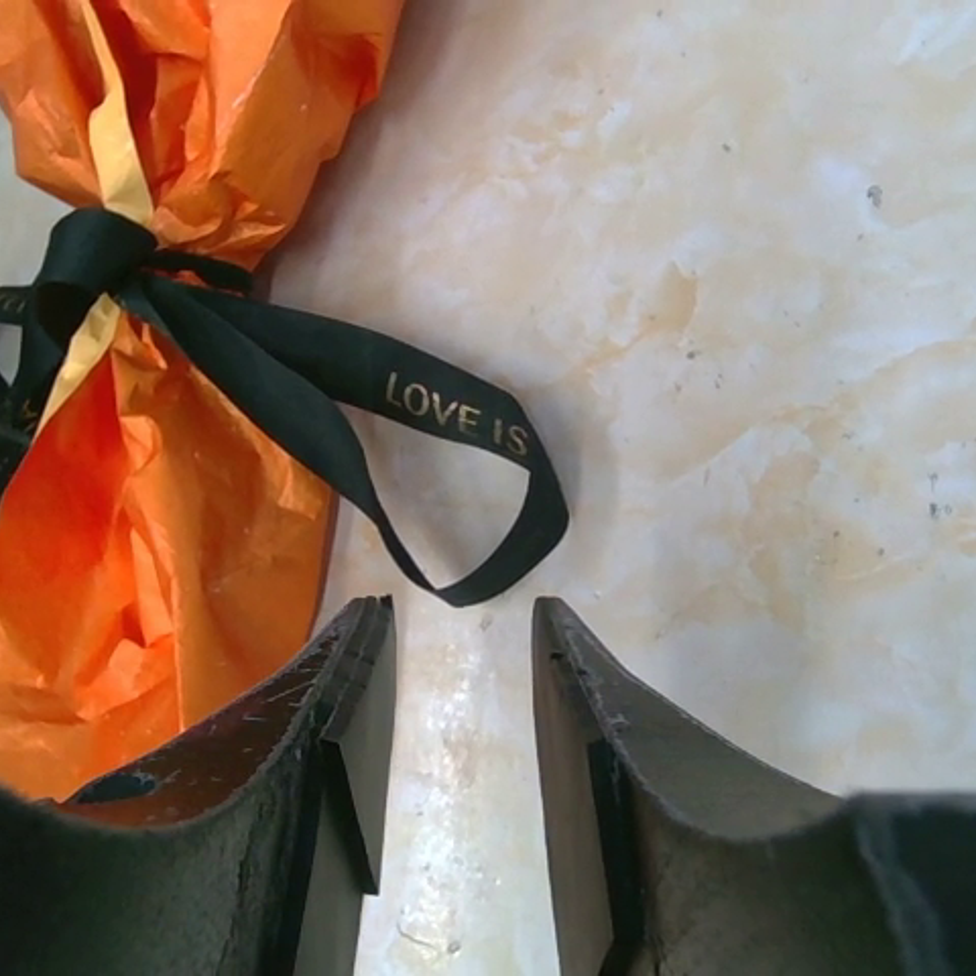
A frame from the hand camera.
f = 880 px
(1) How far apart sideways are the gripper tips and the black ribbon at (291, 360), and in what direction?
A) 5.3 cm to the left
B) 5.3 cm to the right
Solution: A) 5.3 cm to the left
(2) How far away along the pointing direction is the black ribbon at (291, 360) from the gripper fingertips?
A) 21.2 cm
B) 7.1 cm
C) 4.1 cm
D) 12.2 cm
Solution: D) 12.2 cm
